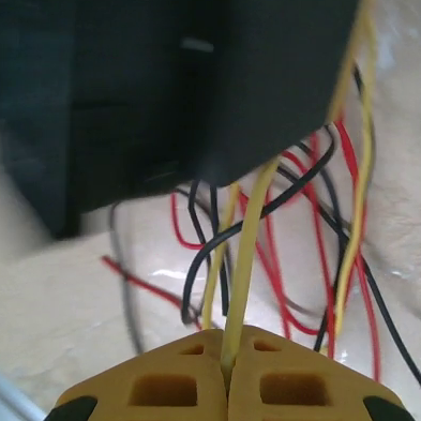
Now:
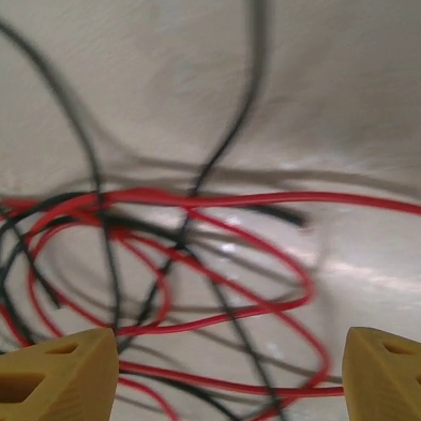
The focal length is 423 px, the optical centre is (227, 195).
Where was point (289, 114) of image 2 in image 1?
out of view
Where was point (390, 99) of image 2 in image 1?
out of view
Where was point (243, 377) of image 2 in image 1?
hidden
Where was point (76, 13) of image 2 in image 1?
hidden
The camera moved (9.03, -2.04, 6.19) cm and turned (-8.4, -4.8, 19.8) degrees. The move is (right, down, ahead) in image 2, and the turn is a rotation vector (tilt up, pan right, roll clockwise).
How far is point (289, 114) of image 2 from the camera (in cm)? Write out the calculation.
In image 1: out of view, so can't triangulate
Depth ≈ 13.6 cm
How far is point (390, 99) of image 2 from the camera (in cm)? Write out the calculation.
In image 1: out of view, so can't triangulate
Depth ≈ 12.4 cm
